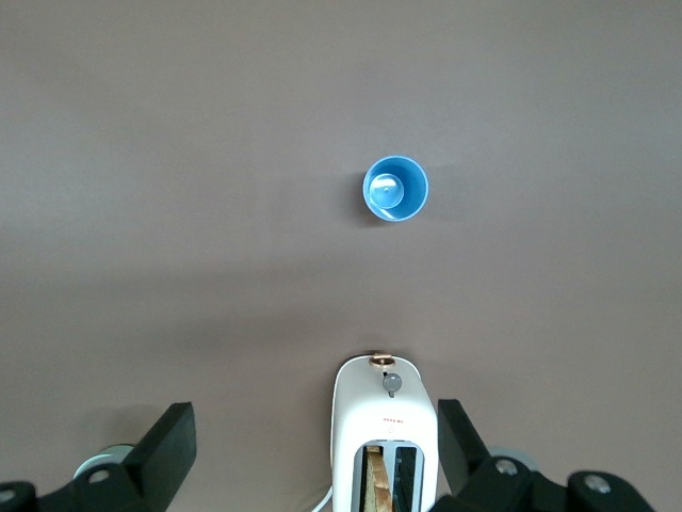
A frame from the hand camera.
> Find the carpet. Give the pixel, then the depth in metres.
I can't see the carpet here.
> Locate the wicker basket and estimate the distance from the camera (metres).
I don't see the wicker basket anywhere in the frame.
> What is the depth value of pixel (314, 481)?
around 0.701 meters
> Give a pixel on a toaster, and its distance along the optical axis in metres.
(384, 428), 0.513 meters
